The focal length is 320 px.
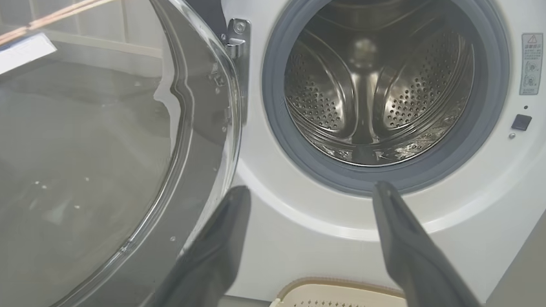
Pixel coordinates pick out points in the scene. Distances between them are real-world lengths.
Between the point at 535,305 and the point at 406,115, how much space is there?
0.565 meters

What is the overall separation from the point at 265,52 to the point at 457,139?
30.4 cm

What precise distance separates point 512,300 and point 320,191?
605 mm

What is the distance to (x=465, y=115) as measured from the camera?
430mm

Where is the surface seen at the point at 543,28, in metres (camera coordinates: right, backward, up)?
(0.335, -0.347, 0.157)

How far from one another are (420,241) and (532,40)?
0.439m

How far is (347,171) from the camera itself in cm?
51.0

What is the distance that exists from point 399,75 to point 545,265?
69.5 cm

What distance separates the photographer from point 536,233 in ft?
2.970

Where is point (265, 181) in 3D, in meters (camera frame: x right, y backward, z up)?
(-0.010, -0.519, -0.045)

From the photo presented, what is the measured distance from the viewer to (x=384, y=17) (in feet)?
2.223

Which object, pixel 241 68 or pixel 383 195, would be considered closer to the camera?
pixel 383 195

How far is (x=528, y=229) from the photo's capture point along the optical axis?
0.459 meters

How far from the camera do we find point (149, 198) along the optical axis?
1.126ft

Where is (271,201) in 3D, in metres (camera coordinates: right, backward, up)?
(-0.001, -0.521, -0.078)

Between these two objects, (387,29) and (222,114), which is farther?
(387,29)

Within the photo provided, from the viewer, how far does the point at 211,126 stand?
0.312 meters

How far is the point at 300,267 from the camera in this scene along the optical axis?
1.878 ft

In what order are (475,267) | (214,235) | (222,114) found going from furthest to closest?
(475,267) → (222,114) → (214,235)

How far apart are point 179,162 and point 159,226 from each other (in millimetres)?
69

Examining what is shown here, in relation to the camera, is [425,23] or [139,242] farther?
[425,23]

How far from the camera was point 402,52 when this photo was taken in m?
0.708

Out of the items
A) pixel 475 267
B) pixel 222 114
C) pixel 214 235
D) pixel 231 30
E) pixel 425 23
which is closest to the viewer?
pixel 214 235
